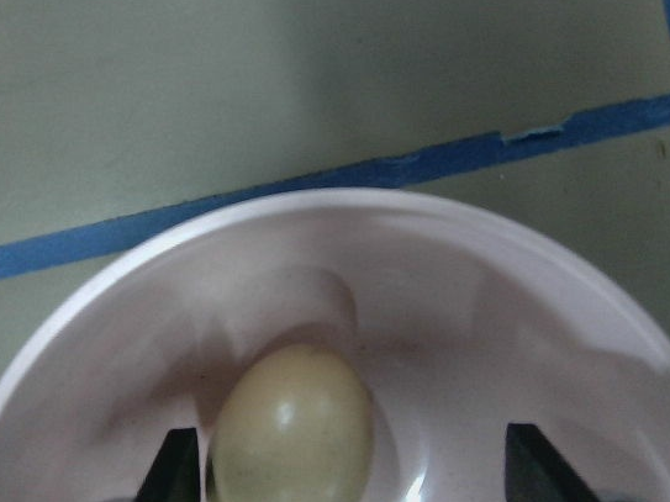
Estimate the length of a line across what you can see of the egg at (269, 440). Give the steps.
True size ≈ 4.2 cm
Opposite edges: (211, 440), (373, 440)
Apparent size = 373 - 211 = 162 px
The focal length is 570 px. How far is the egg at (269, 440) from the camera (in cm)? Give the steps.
Distance from the camera = focal length · true size / apparent size = 570 · 4.2 / 162 = 14.8 cm
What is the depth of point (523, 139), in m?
0.17
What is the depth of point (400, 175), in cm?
17.2
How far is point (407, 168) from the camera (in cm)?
17.2
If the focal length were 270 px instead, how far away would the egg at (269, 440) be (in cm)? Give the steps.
Distance from the camera = focal length · true size / apparent size = 270 · 4.2 / 162 = 7.0 cm
